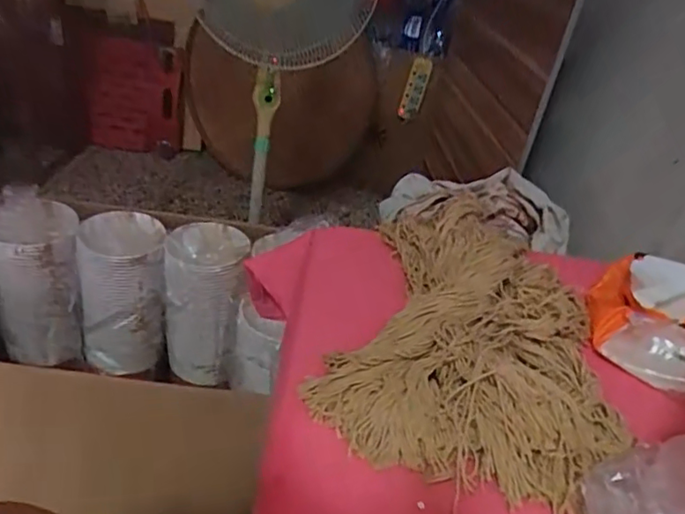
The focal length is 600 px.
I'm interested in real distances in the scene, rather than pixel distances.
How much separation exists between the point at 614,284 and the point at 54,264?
3.152ft

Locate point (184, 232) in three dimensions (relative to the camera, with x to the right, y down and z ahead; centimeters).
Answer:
(-32.7, -5.1, 123.3)

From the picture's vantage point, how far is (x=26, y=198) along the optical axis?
1.112 meters

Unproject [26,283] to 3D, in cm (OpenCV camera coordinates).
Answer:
(-61.1, 5.1, 114.2)

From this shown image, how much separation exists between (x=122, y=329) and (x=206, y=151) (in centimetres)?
124.6

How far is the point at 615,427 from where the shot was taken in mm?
476

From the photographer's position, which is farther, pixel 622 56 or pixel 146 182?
pixel 146 182

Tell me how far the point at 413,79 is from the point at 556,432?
6.649 feet

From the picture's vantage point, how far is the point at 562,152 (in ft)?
4.980

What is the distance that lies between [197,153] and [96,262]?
4.490 ft

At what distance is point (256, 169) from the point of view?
2.289m

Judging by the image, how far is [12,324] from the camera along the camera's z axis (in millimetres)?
1188

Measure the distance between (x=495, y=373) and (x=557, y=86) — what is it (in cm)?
119.4

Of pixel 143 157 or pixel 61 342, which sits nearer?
pixel 61 342

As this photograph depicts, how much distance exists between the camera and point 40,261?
111.2cm

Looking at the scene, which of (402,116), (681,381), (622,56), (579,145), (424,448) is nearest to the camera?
(424,448)

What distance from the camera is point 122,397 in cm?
85.5

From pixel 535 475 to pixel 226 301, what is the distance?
0.805 meters

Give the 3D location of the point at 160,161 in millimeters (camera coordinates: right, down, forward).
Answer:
(-742, -387, 2419)

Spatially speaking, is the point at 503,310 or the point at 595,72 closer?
the point at 503,310

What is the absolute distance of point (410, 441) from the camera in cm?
43.2

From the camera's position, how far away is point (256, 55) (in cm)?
142.7

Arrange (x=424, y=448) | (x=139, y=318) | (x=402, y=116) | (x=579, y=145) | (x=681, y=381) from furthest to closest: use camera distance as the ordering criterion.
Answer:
(x=402, y=116) → (x=579, y=145) → (x=139, y=318) → (x=681, y=381) → (x=424, y=448)
